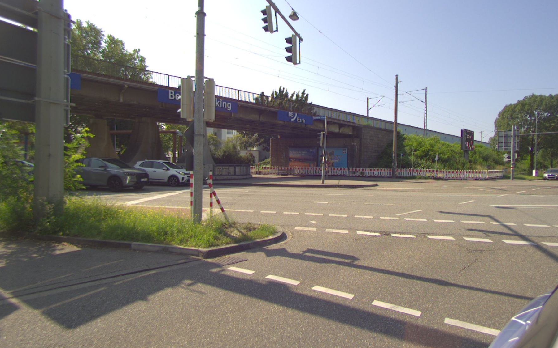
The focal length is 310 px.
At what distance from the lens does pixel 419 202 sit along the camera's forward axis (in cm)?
1165

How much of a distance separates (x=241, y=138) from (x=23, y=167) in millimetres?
41901

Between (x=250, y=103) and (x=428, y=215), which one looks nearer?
(x=428, y=215)

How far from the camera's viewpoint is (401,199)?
12497 mm

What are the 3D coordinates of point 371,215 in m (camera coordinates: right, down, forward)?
(2.62, 1.13, 8.78)

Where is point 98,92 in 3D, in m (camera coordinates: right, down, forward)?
(-11.63, -5.09, 19.59)

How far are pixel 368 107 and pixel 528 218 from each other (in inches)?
2068

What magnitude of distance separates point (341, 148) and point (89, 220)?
113 ft

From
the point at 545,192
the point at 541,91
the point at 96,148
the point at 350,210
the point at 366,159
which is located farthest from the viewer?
the point at 541,91

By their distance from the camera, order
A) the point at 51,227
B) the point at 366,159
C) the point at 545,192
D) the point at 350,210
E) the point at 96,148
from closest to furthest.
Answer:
the point at 51,227 → the point at 350,210 → the point at 545,192 → the point at 96,148 → the point at 366,159

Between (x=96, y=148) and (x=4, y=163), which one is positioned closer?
(x=4, y=163)

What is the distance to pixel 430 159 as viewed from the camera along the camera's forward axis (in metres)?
38.5

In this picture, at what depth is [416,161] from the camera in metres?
38.1

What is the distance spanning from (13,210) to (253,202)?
679 cm

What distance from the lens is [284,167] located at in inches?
1522

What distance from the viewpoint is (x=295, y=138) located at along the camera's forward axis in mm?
39777

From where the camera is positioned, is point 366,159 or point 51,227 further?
point 366,159

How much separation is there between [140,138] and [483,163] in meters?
42.4

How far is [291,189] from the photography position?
54.3ft

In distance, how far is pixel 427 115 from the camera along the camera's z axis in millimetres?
50458

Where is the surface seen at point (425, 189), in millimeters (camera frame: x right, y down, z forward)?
(8224, 832, 17471)

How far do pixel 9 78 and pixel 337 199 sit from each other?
10.4m

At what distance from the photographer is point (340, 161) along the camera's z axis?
38.6m
